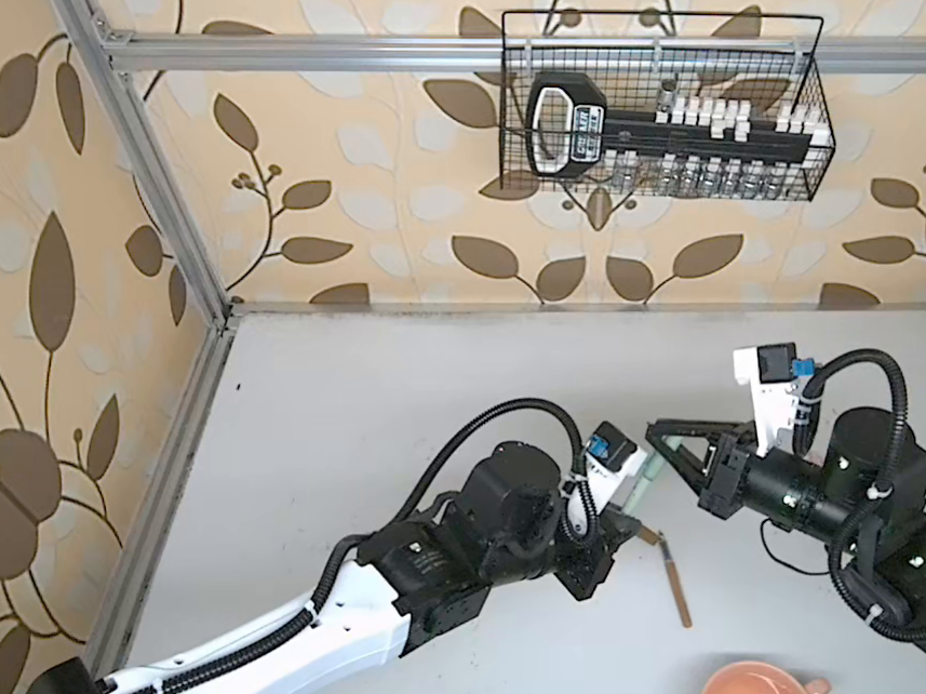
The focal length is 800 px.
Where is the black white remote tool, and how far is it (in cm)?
(569, 127), 84.4 cm
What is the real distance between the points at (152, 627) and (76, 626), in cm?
7.9
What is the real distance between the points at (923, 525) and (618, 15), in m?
0.646
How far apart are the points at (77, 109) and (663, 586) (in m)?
0.886
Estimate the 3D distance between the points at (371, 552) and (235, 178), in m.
0.728
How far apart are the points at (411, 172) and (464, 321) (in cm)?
24.5
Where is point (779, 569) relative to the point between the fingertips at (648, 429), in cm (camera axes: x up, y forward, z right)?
-11.6, -4.8, 10.5
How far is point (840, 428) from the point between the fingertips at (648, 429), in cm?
18.7
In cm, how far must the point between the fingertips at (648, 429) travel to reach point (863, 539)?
21.2
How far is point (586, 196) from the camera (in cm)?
110.7
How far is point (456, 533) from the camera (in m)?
0.600
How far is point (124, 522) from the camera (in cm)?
102.3
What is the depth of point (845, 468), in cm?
56.6
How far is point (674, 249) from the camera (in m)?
1.177
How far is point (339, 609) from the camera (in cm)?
52.0
